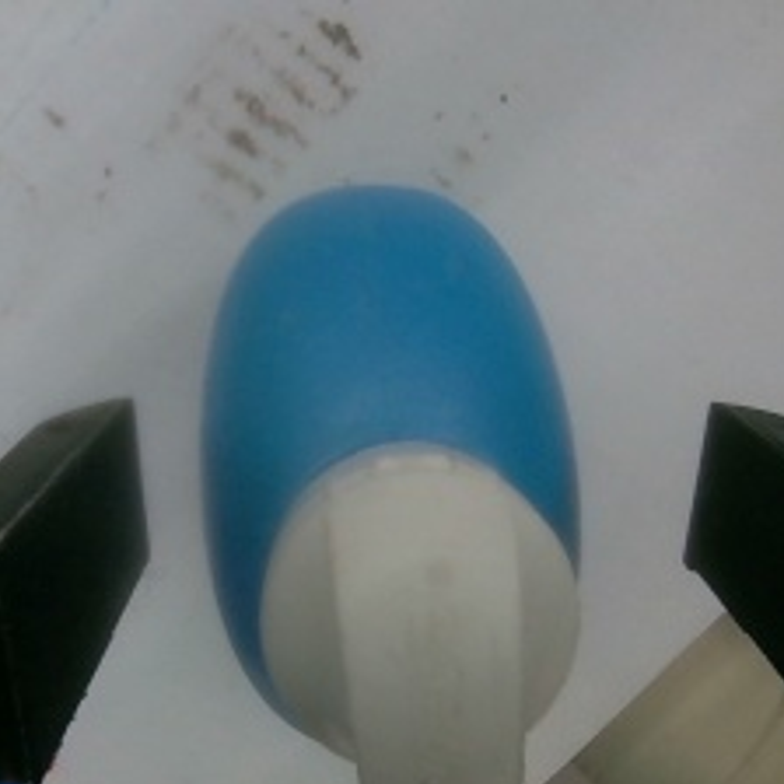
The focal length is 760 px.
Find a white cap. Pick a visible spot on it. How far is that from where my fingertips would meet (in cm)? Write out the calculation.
Where the fingertips would meet: pixel (408, 471), depth ≈ 11.4 cm
White cap: pixel (421, 603), depth ≈ 6.7 cm
Ahead = object depth - fingertip depth = 6.7 - 11.4 = -4.7 cm
Right of the fingertips ≈ -0.3 cm
Down from the fingertips ≈ 0.9 cm
Straight-line distance = sqrt(ahead^2 + right^2 + down^2) = sqrt((-4.7)^2 + (-0.3)^2 + 0.9^2) = 4.8 cm
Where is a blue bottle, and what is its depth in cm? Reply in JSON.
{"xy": [390, 505], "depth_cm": 7.2}
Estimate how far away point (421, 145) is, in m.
0.248
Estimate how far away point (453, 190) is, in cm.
25.1
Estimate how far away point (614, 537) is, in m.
0.272
